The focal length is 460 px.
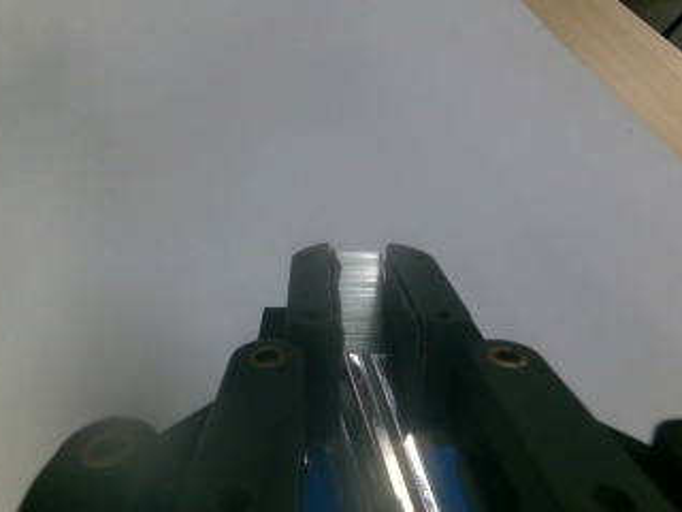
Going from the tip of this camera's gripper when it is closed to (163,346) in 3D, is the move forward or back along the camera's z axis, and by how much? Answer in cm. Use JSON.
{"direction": "forward", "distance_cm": 5.3}

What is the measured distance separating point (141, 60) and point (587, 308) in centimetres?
25.2

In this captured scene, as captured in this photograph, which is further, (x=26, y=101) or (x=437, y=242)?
(x=26, y=101)

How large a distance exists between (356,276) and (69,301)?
0.134 metres

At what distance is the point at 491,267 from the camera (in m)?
0.192

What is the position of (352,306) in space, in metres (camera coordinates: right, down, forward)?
(0.002, 0.010, 0.093)

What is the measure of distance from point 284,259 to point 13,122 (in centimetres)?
16.0

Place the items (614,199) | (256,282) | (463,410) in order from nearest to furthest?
1. (463,410)
2. (256,282)
3. (614,199)

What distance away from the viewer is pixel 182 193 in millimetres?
203

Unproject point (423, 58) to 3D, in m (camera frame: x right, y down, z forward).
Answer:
(0.046, -0.111, 0.263)

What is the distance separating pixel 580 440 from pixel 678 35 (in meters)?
1.990

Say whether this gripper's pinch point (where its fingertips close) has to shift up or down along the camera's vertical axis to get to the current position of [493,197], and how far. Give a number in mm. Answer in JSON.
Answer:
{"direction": "up", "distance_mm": 33}

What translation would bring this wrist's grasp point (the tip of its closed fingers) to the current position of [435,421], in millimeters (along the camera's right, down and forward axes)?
(13, 21, -35)

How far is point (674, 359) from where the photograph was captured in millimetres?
176

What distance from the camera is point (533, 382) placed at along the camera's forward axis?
63 mm

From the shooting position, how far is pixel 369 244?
19.4 cm

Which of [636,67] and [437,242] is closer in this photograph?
[437,242]

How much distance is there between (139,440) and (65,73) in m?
0.255

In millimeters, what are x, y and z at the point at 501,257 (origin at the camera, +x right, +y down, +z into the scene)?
(66, 0, 195)

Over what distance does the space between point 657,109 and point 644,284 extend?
0.150 m

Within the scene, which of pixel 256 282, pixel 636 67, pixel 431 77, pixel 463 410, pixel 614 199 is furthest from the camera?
pixel 636 67

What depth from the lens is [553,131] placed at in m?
0.237

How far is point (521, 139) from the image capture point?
0.764 feet

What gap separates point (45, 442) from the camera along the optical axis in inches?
5.75

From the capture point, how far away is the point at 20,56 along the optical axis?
9.77 inches

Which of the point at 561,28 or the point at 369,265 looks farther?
the point at 561,28

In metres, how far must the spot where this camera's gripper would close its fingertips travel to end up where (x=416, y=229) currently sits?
0.094
